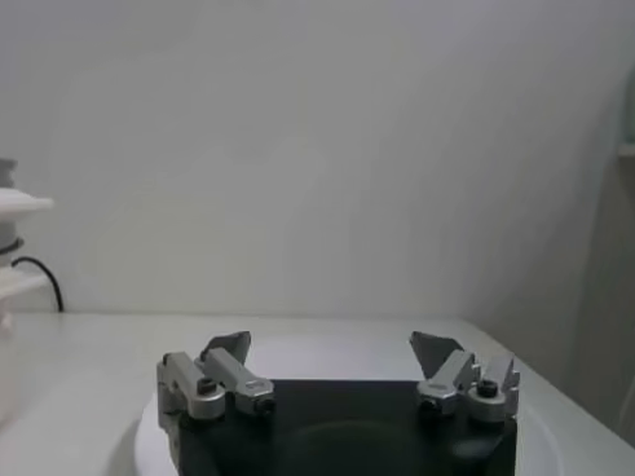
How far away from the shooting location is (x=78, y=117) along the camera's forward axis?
58.8 cm

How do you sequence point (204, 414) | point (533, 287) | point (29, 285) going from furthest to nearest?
point (533, 287) > point (29, 285) > point (204, 414)

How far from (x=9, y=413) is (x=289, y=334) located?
1.054ft

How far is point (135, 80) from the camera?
58.6 centimetres

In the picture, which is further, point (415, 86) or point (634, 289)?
point (634, 289)

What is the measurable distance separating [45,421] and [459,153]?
0.601 m

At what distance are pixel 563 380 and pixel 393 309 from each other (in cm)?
32.7

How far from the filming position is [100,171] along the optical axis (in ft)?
1.972

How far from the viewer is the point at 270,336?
1.877 ft

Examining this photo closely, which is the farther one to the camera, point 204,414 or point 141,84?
point 141,84

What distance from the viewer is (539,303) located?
690 mm

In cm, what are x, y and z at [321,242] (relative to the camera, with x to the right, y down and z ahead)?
(0.5, 0.7, 64.3)

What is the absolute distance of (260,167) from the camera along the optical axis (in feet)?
2.022

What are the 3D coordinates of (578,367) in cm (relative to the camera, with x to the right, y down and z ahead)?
(44.2, 22.0, 71.5)

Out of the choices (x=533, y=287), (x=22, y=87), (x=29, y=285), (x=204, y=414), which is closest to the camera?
(x=204, y=414)

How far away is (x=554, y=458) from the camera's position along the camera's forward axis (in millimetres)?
293

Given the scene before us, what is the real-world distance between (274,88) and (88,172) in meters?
0.293

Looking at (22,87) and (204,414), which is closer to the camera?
(204,414)

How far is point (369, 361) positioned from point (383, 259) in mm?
215

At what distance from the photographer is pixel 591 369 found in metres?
0.717

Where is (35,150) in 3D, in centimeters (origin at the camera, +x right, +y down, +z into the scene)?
(-40.0, -12.4, 59.1)

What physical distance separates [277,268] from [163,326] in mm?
182

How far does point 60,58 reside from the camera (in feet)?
1.889
